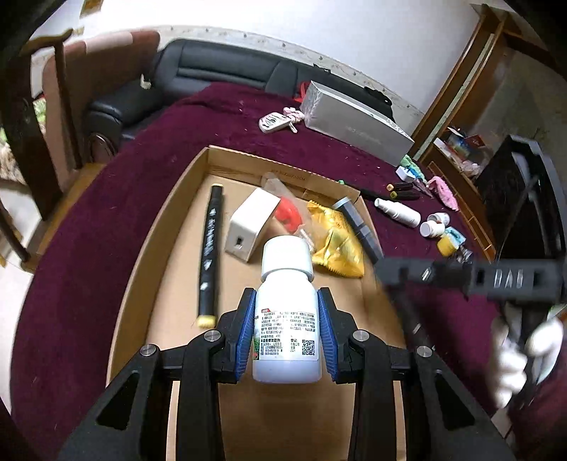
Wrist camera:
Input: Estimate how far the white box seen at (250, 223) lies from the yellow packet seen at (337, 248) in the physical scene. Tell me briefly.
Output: About 3.6 inches.
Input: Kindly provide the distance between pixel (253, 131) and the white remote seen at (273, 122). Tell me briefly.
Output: Straight line: 2.0 inches.
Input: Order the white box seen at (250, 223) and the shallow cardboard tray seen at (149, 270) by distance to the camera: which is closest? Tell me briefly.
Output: That's the shallow cardboard tray.
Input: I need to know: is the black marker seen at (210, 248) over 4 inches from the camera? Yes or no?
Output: Yes.
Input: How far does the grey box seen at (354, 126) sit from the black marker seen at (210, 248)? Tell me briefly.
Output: That's roughly 17.9 inches.
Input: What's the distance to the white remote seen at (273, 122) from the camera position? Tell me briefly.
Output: I'd say 14.8 inches.
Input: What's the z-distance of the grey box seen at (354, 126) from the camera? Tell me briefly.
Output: I'd say 17.6 inches.
